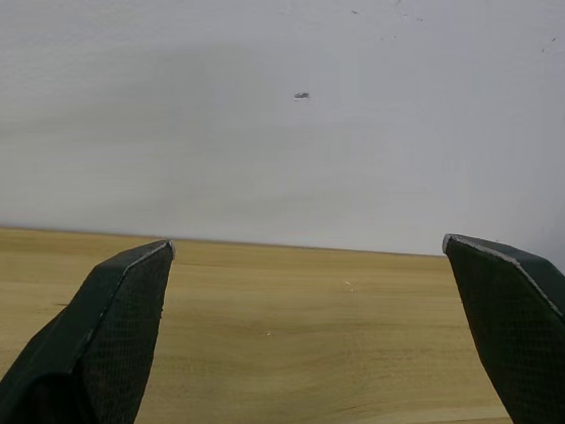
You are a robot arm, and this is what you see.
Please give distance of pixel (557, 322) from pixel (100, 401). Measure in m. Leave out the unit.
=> 0.075
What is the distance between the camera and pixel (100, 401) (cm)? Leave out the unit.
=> 6.2
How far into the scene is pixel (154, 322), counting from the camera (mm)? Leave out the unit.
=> 86
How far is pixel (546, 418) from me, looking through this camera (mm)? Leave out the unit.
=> 65
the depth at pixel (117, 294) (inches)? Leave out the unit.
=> 2.7
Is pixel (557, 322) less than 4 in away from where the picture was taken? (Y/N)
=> Y
